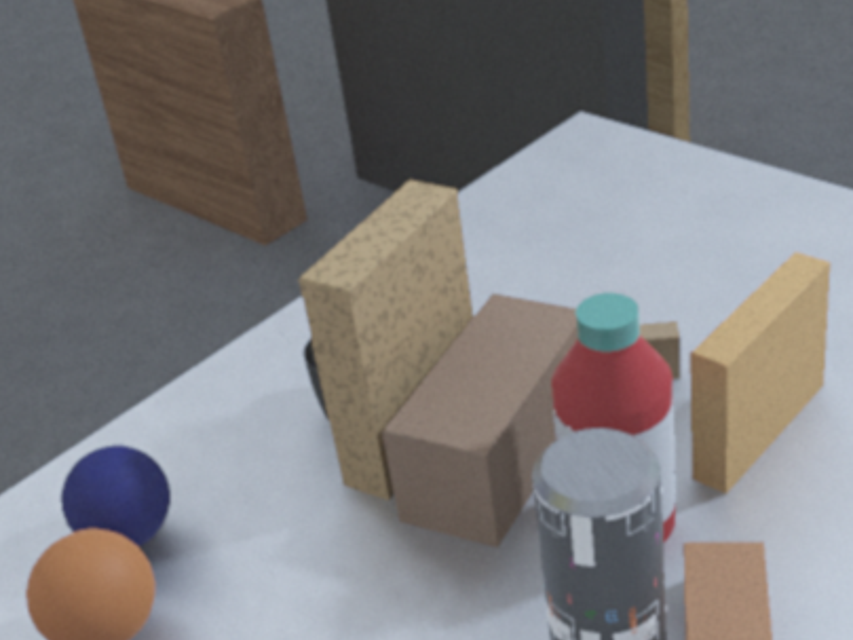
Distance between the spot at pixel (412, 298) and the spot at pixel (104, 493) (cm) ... 18.8
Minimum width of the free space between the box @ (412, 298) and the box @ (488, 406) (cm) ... 0.6
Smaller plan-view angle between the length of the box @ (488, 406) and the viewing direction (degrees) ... 33
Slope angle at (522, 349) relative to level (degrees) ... 0
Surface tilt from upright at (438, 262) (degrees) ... 0
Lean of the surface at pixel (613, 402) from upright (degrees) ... 32
